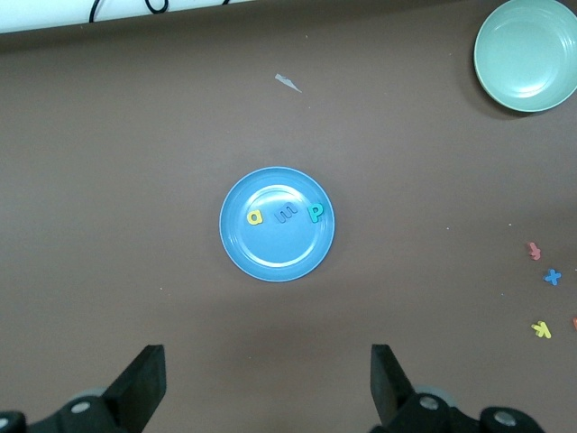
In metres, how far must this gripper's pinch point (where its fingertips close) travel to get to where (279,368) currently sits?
0.507

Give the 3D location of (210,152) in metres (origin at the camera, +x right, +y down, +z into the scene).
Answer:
(-0.142, -0.119, 0.616)

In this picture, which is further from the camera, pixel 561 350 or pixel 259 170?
pixel 561 350

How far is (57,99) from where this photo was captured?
608 millimetres

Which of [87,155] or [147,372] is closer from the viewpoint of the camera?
[147,372]

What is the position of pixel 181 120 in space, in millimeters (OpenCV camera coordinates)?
(-193, -176, 613)

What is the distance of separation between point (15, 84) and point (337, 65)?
1.852 feet

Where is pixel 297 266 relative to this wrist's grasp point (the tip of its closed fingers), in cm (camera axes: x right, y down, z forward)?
(2.0, 1.8, 44.7)

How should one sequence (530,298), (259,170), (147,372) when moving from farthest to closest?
(530,298), (259,170), (147,372)

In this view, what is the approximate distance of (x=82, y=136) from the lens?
610 mm

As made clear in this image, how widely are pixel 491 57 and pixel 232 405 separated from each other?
2.566 feet

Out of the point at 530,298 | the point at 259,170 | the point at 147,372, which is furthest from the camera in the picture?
the point at 530,298

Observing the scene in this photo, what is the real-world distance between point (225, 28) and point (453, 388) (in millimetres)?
767

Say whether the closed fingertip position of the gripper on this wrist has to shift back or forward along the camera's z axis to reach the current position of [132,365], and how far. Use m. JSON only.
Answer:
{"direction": "back", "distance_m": 0.035}

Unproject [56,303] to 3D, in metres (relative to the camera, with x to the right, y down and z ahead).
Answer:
(-0.419, 0.148, 0.617)

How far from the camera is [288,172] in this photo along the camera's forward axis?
601mm

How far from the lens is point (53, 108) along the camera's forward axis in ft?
1.994

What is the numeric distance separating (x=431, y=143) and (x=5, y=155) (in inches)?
29.65

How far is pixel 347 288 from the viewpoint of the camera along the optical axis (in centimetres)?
62.8

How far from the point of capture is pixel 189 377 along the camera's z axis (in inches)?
24.61

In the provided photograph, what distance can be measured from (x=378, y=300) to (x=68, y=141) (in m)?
0.618

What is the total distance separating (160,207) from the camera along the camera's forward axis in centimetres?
61.6

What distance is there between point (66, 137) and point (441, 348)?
0.771m

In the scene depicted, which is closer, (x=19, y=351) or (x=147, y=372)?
(x=147, y=372)

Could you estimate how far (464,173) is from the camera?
2.057ft

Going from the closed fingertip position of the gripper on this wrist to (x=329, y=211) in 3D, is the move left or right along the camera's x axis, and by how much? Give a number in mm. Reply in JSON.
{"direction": "right", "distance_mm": 76}

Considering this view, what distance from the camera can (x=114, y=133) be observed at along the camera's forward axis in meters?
0.611
